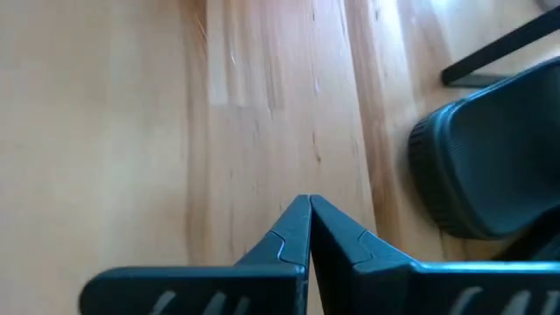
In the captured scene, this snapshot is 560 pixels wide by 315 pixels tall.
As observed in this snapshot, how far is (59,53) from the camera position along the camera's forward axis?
123 millimetres

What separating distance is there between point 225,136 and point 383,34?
0.132 meters

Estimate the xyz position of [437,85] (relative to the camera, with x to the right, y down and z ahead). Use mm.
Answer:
(108, -51, 198)

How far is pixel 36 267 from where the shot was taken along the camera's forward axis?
0.344 feet

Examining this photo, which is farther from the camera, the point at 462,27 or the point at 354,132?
the point at 462,27

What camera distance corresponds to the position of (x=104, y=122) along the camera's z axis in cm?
12.3

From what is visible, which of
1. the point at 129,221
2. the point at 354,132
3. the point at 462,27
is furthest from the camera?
the point at 462,27

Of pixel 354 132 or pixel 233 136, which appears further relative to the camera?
pixel 354 132

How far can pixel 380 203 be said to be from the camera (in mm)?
161

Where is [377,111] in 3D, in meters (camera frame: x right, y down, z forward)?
(0.057, -0.029, 0.175)

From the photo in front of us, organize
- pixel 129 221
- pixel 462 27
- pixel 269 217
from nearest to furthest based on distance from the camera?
1. pixel 129 221
2. pixel 269 217
3. pixel 462 27

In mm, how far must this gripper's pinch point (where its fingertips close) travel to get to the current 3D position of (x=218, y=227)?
47

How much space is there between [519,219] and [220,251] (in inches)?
6.40

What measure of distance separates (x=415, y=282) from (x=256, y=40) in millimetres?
150

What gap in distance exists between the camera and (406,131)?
0.179m

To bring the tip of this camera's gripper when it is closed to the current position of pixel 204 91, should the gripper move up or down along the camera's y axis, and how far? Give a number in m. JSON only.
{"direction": "up", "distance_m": 0.052}

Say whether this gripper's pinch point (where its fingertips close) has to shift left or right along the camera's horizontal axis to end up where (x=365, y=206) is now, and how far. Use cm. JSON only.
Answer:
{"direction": "right", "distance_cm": 3.4}

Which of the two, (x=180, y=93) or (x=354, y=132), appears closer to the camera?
(x=180, y=93)

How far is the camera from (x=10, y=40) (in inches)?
4.66

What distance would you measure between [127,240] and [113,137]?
1.75 inches

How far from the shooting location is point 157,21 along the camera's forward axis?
14.1cm

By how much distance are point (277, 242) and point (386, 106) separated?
0.139 meters

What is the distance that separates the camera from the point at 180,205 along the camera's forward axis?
0.126 m

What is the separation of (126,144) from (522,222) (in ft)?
0.686

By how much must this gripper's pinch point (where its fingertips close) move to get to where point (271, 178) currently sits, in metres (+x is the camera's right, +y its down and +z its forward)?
(-0.017, -0.008, 0.034)

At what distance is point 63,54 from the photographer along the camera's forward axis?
0.406 ft

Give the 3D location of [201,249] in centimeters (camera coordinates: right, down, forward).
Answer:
(-3.7, 4.0, 12.5)
